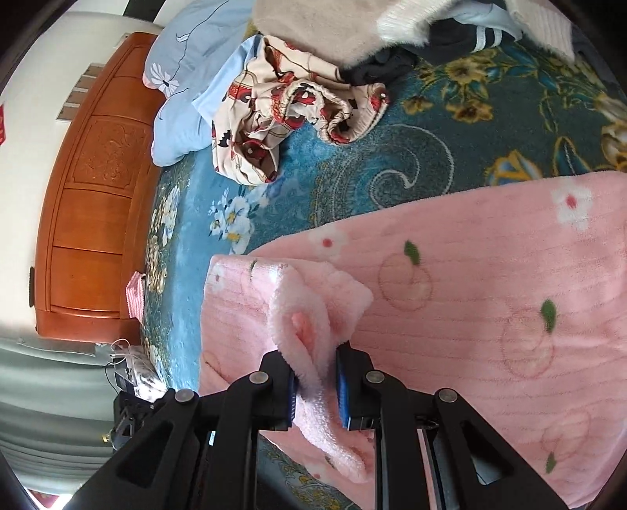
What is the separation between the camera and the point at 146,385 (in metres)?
0.638

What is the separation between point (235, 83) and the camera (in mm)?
248

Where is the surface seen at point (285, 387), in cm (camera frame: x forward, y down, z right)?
(7.9, 4.2, -1.0)

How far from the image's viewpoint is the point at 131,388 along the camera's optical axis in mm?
658

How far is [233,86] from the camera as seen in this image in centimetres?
25.3

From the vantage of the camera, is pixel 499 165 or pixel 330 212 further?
pixel 330 212

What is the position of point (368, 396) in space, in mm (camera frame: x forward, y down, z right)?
(75, 45, 20)

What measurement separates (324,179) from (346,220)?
8.2cm

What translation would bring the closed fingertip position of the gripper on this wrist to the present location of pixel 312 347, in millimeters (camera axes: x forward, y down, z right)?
(-26, -2, -1)

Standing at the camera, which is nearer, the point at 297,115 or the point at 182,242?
the point at 297,115

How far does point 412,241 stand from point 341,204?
9.5 centimetres

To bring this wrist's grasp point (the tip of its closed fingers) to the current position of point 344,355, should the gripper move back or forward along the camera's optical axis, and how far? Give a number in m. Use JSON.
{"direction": "back", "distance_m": 0.031}

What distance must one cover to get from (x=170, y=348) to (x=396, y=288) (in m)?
0.664

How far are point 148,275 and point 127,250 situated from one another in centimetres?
19.7

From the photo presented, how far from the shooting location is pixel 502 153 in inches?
4.90

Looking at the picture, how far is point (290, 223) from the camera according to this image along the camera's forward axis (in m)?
0.277

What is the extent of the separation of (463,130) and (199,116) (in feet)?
1.837

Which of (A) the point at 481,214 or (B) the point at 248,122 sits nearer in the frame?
(A) the point at 481,214

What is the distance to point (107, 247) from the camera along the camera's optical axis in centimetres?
76.9

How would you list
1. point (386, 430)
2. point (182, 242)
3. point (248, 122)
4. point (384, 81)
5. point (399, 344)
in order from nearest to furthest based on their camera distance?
point (386, 430), point (399, 344), point (384, 81), point (248, 122), point (182, 242)

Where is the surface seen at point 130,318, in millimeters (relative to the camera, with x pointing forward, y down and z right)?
(857, 225, -837)

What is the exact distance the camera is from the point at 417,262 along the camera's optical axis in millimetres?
150

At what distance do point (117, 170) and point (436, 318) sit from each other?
4.124 ft

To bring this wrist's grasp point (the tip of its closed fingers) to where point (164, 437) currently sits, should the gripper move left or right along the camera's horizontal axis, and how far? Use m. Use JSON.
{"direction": "left", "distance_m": 0.048}

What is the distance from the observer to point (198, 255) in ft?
1.557

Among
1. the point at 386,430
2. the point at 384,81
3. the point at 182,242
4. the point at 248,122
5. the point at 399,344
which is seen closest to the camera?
the point at 386,430

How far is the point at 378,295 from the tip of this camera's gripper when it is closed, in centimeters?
6.1
